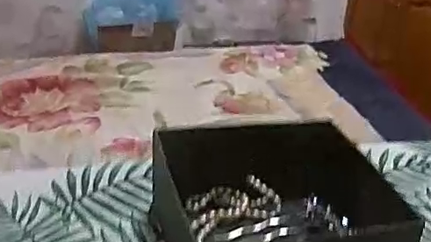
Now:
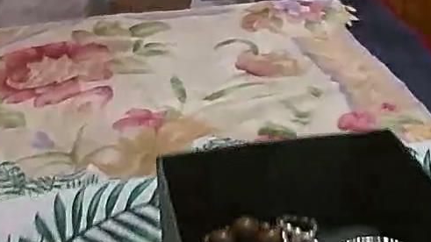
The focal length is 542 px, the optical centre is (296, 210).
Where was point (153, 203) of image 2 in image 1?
[146, 176]
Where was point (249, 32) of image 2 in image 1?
[227, 74]
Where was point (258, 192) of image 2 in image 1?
[235, 167]
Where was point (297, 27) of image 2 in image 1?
[271, 71]
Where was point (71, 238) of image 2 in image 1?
[80, 198]
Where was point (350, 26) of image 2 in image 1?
[321, 71]
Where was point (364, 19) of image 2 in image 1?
[335, 65]
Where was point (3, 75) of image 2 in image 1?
out of view
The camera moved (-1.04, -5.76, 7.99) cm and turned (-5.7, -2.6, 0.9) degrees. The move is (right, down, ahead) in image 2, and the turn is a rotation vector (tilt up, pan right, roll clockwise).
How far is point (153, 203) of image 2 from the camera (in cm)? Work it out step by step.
Match in image 1: (146, 176)
Lens distortion: small
With the camera's turn undone = (146, 176) rotated by (5.7, 2.6, -0.9) degrees = (170, 124)
Shift in y = 124 − 203 = -79 px
Pixels from centre = 124 − 210 = -86 px
Depth = (focal length × move down − pixels from centre × move ahead) / shift = (542 × (-5.76) − (-86) × 7.99) / (-79) = (-3121.92 − (-687.14)) / (-79) = -2434.78 / (-79) = 30.8 cm
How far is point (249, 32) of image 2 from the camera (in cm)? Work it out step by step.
Match in image 1: (227, 74)
Lens distortion: too large to triangulate
Depth by eye ≈ 124.8 cm
